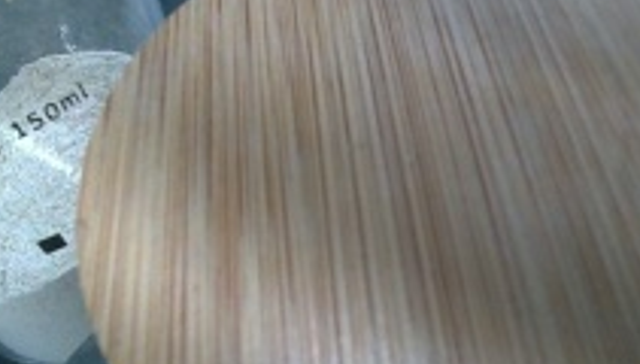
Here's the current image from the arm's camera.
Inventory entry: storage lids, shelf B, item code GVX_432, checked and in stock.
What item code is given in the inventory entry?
The item code is GVX_432.

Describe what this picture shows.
A round-edged, striped wood-like object fills most of the view, with a pale speckled item marked with black print partly visible at the left.

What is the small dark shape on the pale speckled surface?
A black rectangular mark.

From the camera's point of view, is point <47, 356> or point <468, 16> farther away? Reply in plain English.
Between point <47, 356> and point <468, 16>, the one that lies farther from the camera is point <47, 356>.

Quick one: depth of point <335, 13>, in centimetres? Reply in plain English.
The z-distance from the camera to point <335, 13> is 5.9 centimeters.

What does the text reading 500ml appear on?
It reads 150ml, on a pale speckled surface.

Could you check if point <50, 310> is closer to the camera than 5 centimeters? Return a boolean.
false

